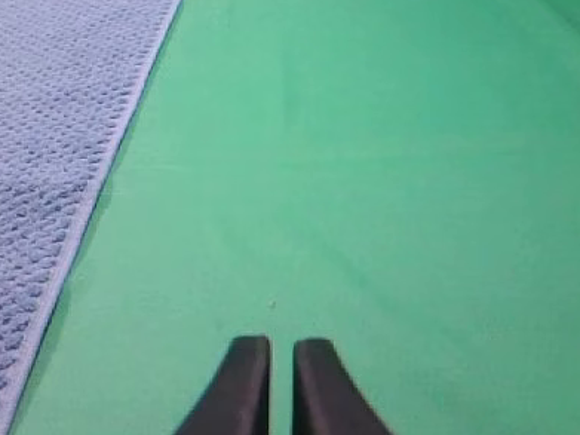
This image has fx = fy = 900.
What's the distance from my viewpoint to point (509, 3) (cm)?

Close to 57.5 centimeters.

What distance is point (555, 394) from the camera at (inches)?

Its depth is about 12.1 inches.

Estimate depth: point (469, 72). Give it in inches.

19.9 inches.

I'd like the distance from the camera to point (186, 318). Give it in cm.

Point (186, 318) sits about 34.7 centimeters away.

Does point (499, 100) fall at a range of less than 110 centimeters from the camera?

Yes.

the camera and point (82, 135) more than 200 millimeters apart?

Yes.

